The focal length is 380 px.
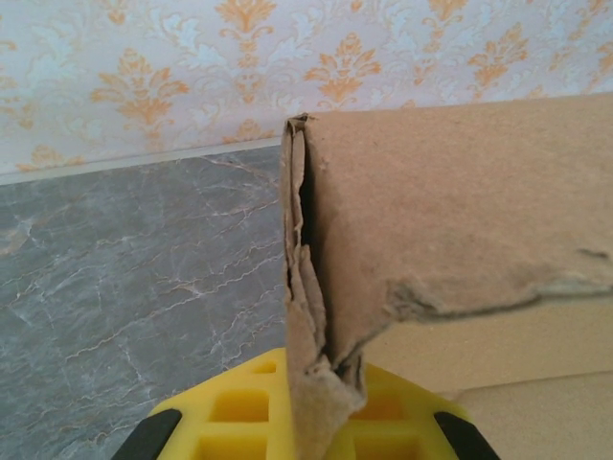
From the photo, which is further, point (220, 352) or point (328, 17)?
point (328, 17)

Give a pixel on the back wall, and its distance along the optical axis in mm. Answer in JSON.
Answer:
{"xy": [192, 77], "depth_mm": 245}

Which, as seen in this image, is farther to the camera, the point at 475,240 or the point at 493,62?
the point at 493,62

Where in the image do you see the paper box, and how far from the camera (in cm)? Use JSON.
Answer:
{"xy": [451, 211], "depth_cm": 6.8}

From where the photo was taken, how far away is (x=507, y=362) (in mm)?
168

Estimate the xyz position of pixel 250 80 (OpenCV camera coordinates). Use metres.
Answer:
(-0.036, -0.104, 0.260)

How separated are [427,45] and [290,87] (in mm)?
109

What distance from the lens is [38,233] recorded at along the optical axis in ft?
0.720

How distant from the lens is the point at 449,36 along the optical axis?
0.282m

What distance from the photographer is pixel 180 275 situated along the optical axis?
21.5 centimetres

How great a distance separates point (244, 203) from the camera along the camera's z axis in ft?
0.812

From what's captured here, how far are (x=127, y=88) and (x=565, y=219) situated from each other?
24.9cm

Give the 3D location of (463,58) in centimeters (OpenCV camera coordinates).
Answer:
(13.1, -14.0, 30.4)

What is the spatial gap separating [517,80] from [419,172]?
0.345m

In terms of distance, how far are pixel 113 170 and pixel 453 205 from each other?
241mm

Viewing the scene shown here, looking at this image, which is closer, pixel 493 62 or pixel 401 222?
pixel 401 222

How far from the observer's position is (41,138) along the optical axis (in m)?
0.247

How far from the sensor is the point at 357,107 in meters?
0.311

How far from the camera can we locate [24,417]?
169 millimetres
